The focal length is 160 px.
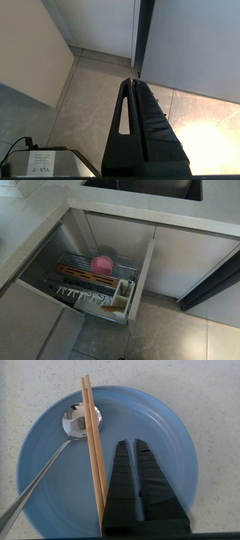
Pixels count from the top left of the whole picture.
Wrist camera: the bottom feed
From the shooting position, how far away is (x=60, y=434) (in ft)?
0.75

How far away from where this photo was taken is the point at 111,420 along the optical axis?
23.4cm

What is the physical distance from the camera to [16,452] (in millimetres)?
225

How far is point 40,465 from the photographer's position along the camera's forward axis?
0.21 metres

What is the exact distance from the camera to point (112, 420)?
235mm

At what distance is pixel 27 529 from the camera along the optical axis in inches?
7.55

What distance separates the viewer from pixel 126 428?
0.759 feet

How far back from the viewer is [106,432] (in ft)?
0.75

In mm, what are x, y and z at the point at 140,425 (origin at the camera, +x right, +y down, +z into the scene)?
(28, -34, 231)
